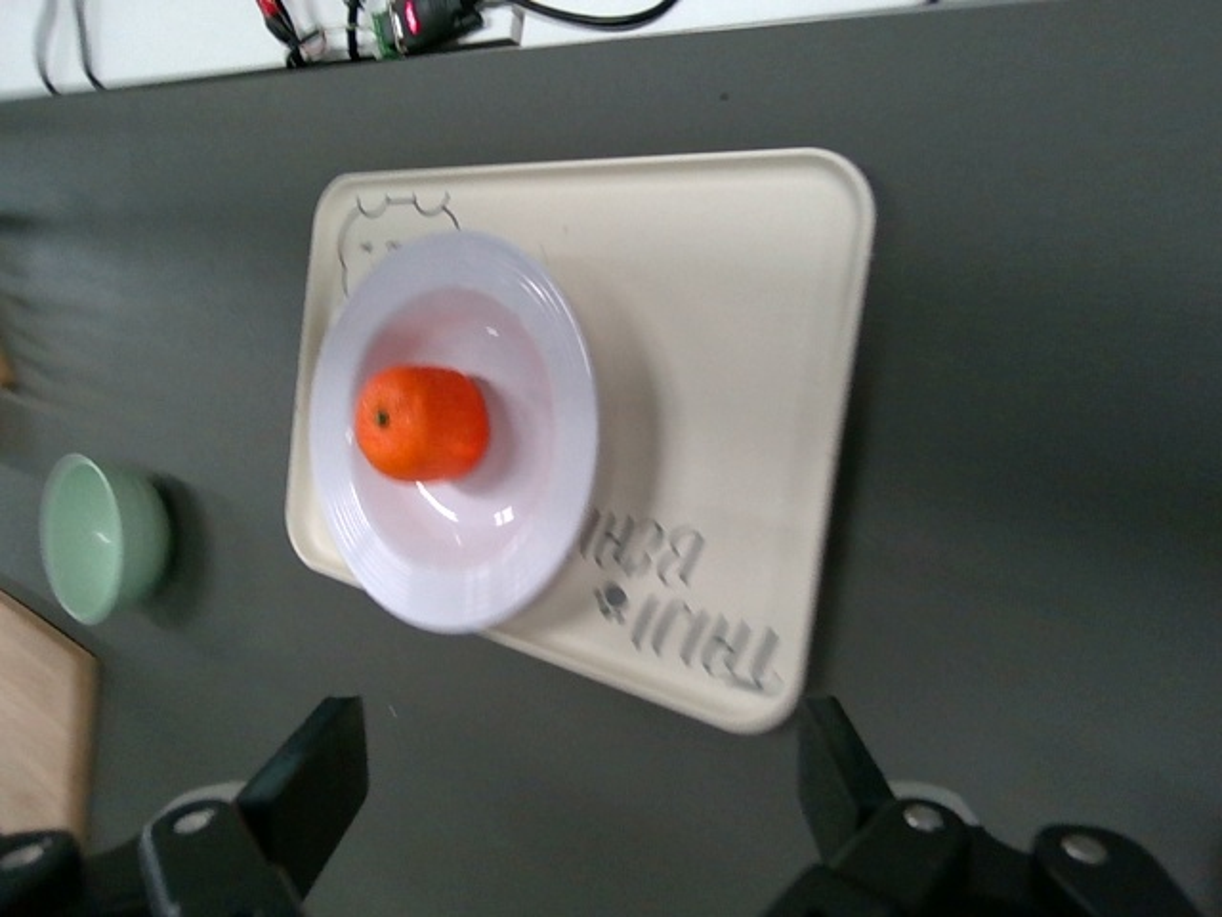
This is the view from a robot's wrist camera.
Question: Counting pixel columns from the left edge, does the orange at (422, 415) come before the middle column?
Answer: yes

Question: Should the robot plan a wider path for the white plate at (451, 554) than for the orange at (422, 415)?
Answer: yes

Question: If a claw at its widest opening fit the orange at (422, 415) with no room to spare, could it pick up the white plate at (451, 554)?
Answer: no

